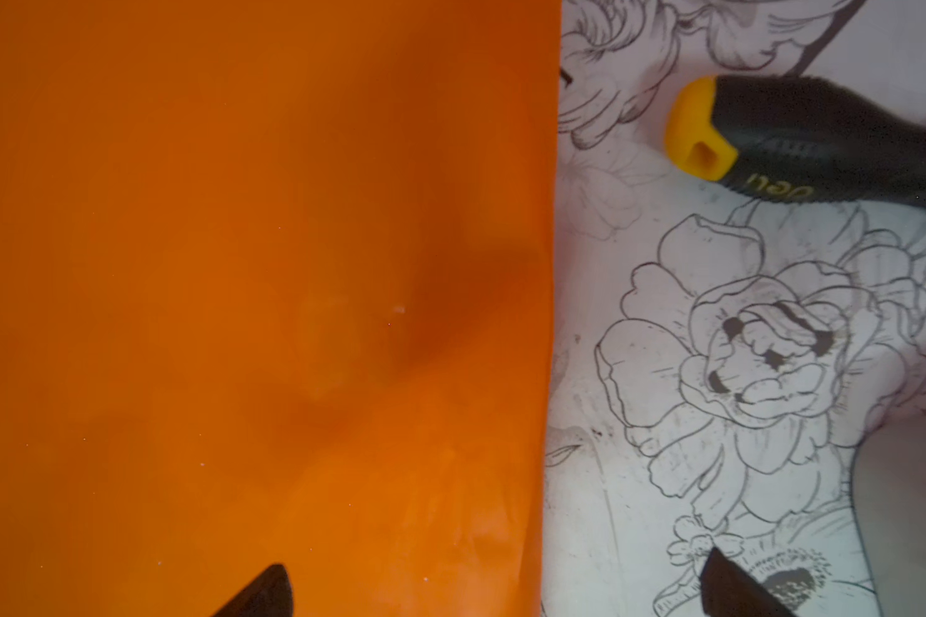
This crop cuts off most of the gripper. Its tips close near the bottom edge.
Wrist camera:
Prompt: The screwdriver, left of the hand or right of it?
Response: The answer is right.

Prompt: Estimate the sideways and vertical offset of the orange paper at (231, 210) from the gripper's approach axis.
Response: Move 81 millimeters left and 64 millimeters up.

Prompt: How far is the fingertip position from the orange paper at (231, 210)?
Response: It's 127 millimeters.

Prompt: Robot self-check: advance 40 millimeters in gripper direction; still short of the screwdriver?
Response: yes

